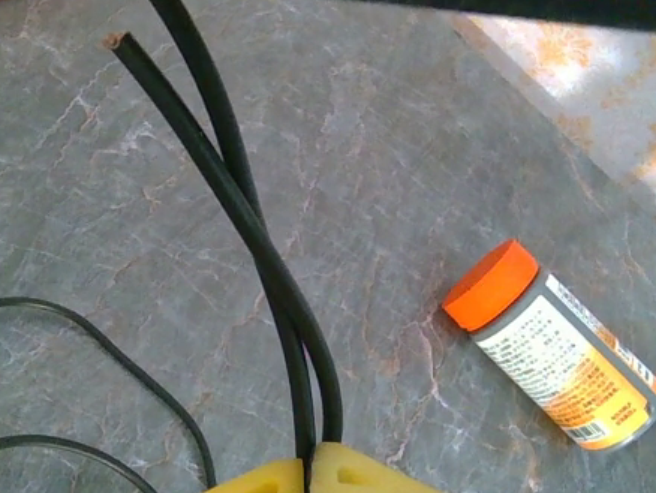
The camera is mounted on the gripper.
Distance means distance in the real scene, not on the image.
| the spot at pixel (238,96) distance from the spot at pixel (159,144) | 2.7 in. |
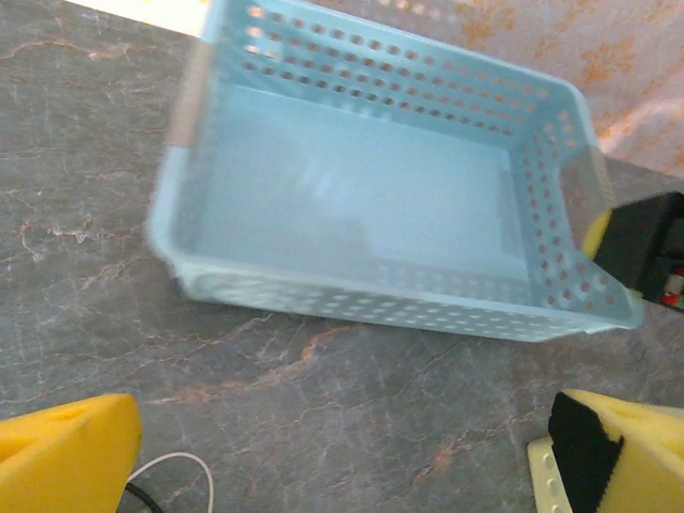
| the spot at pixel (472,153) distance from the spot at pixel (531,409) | 9.1 in. |
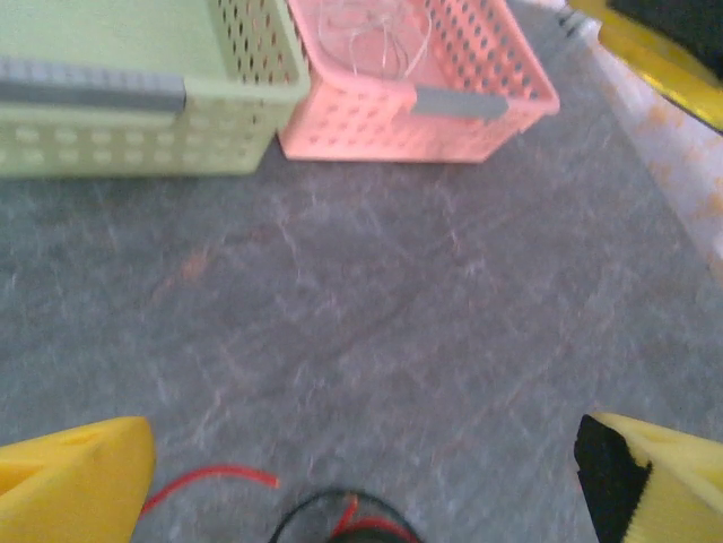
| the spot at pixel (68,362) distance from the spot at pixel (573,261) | 15.3 in. |
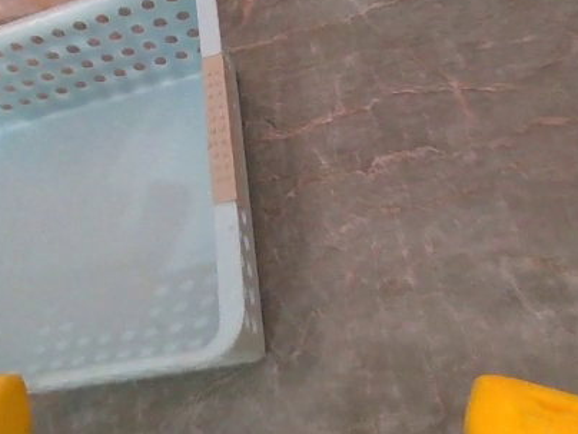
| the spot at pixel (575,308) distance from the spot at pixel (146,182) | 9.7 in. |
